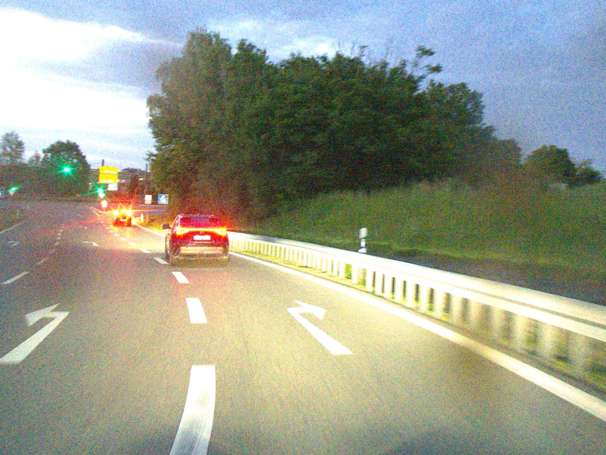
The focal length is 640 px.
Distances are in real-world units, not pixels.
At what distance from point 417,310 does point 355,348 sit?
339cm

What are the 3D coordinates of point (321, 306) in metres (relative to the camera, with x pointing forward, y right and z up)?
(11.64, 0.34, -1.37)

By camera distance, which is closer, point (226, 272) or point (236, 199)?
point (226, 272)

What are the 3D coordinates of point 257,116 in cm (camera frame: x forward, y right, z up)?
(3555, -255, 588)

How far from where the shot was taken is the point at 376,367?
6.74 metres

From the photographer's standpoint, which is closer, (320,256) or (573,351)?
(573,351)

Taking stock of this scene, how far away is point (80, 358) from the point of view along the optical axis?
23.5 ft

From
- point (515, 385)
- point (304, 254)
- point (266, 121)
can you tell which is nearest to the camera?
point (515, 385)

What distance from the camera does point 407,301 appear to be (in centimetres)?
1204

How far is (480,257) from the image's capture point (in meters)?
12.1

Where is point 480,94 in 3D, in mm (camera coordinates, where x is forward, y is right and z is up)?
(75864, 21194, 15111)

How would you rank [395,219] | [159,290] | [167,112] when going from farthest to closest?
1. [167,112]
2. [395,219]
3. [159,290]

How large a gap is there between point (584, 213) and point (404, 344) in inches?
242

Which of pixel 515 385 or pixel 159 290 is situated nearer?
pixel 515 385

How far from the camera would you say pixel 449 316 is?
10275mm

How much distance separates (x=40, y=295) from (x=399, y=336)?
25.7ft

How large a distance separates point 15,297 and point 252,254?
1496cm

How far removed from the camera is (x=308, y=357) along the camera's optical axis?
729cm

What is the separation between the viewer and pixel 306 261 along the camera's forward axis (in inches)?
840

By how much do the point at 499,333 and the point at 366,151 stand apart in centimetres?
2357

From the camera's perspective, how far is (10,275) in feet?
55.3

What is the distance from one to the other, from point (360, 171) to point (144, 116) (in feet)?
134

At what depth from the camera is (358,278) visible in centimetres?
1659
